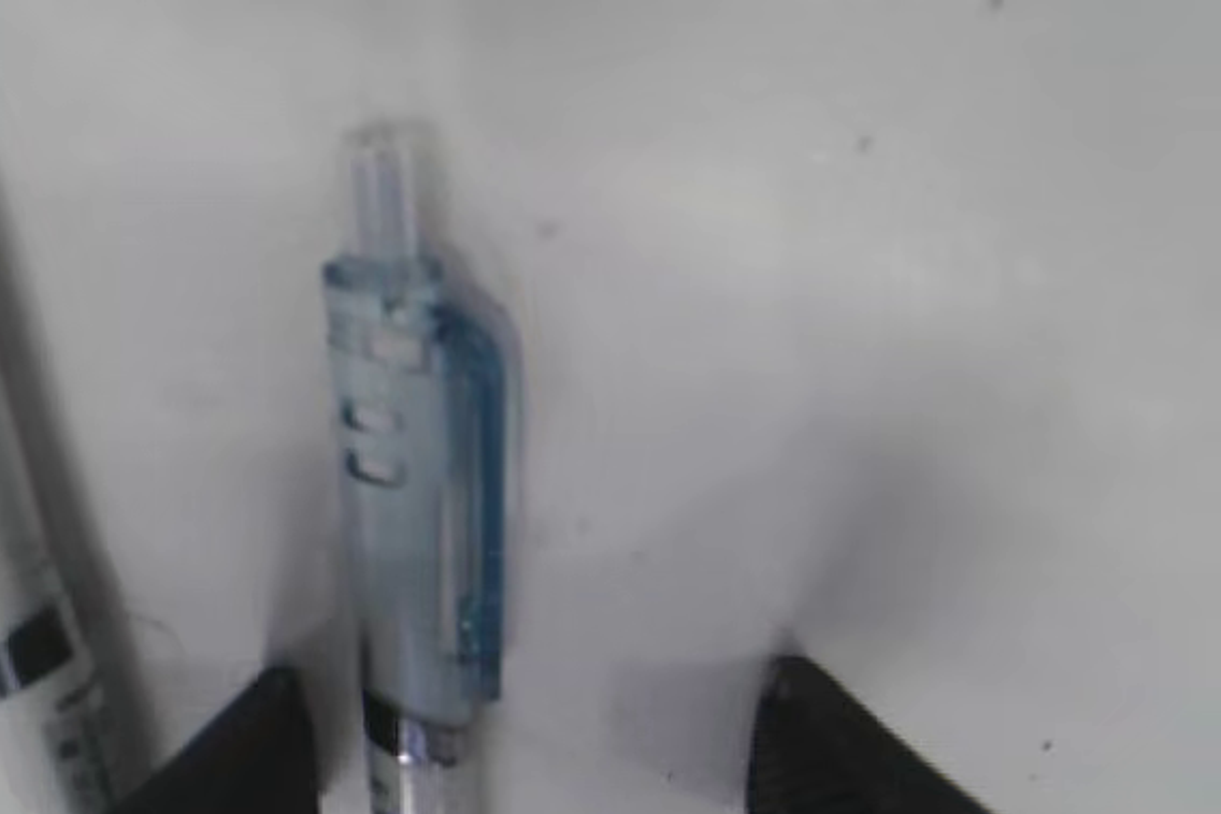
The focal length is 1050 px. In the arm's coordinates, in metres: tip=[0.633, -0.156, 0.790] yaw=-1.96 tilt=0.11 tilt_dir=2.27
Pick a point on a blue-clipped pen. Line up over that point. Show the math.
Blue-clipped pen: pixel (415, 647)
Going straight down, the gripper lands at: (527, 695)
Error right in the picture ≈ -0.011 m
Error up in the picture ≈ 0.014 m
Picture right, in the arm's axes = (cos(yaw), sin(yaw)) = (cos(-1.96), sin(-1.96)) = (-0.379, -0.925)
Picture up, in the arm's axes = (-sin(yaw), cos(yaw)) = (0.925, -0.379)
Move = error right × picture right + error up × picture up = -0.011 × (-0.379, -0.925) + 0.014 × (0.925, -0.379) = (0.017, 0.005) m
Target = tip + move = (0.633, -0.156) + (0.017, 0.005) = (0.650, -0.151) m
Length of the move = √(0.017² + 0.005²) = 0.018 m
Lined up already (within 0.02 m)? 0.018 < 0.02, so yes
